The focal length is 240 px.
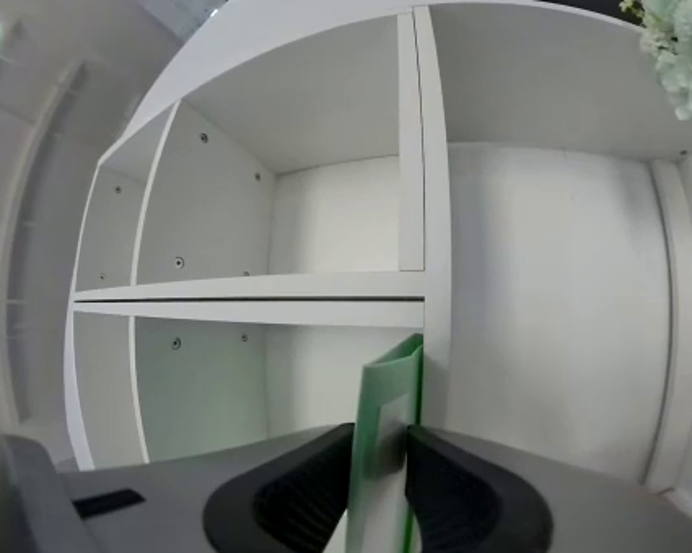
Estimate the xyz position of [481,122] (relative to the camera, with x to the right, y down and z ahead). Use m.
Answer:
(0.200, -0.248, 0.324)

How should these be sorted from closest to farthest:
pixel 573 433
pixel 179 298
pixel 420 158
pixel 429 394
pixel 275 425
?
pixel 429 394
pixel 420 158
pixel 179 298
pixel 573 433
pixel 275 425

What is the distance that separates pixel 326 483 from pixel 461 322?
12.74 inches

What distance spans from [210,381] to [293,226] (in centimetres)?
29.7

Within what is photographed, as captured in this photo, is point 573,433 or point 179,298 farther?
point 573,433

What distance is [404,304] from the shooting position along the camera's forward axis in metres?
0.134

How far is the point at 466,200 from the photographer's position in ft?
1.204

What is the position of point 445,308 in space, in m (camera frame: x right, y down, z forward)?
(0.054, 0.017, 0.126)

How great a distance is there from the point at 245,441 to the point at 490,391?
0.422 meters

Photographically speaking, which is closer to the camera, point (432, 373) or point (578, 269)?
point (432, 373)

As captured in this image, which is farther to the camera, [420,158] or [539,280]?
[539,280]

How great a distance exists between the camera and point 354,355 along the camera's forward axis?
1.268 feet

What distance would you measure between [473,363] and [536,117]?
39.4cm

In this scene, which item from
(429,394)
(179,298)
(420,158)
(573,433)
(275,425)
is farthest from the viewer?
(275,425)

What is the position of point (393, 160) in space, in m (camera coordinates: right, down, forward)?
(0.078, -0.207, 0.415)

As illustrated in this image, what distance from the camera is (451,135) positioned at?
14.49 inches

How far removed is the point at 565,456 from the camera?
0.236 m

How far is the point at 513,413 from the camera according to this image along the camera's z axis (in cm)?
28.6

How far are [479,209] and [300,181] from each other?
33.0 cm

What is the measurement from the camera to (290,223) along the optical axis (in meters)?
0.467

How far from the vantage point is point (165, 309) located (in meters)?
0.214

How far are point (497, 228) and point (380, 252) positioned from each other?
0.631 ft

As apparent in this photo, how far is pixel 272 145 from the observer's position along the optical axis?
0.402 m
